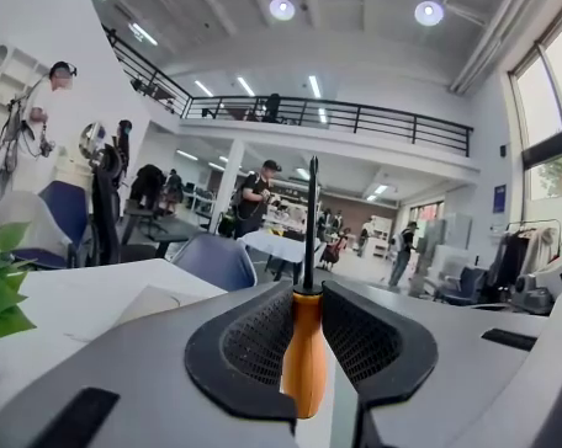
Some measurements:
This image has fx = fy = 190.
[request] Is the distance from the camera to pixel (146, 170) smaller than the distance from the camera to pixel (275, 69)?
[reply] Yes
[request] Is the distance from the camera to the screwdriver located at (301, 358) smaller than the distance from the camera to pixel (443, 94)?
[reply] Yes
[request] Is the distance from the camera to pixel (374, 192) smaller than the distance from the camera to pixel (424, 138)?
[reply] No
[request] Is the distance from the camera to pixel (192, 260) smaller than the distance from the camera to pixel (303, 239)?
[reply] Yes
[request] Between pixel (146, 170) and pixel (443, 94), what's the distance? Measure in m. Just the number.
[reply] 6.14
